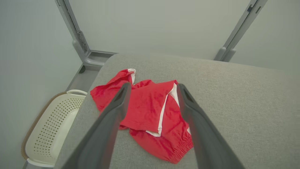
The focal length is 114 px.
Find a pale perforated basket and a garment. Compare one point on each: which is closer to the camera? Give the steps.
Pale perforated basket: at (51, 124), depth ≈ 53.4 cm
Garment: at (145, 105), depth ≈ 27.0 cm
Compare the depths: 27.0 < 53.4
Closer to the camera: garment
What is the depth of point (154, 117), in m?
0.261
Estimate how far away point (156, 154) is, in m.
0.225
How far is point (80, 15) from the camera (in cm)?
68.4
